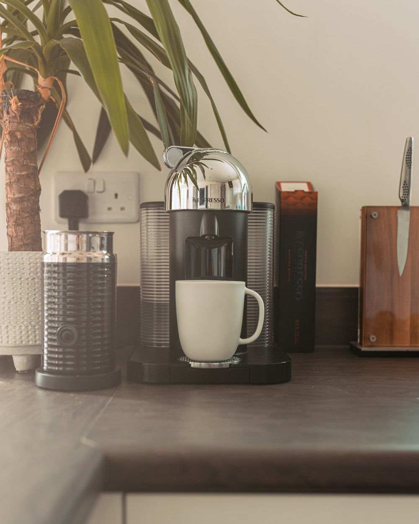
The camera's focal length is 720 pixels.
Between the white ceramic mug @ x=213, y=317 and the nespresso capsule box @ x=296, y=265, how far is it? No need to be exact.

29 centimetres

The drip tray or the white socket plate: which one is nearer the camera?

the drip tray

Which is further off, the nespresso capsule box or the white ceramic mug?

the nespresso capsule box

